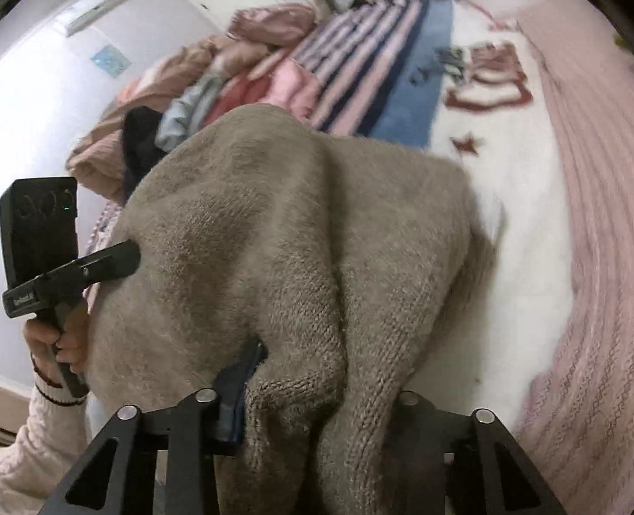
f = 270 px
Operator: For this image, determine the depth of the surface at 196,394. (Unit: mm) Just the number.
Robot: 69
Operator: Please tell me the depth of the surface at 499,103 as seen from the camera. (Unit: mm) Just the number.
Robot: 170
Operator: The surface at 499,103 is how far from the surface at 196,394 in mm? Just the number.
Robot: 295
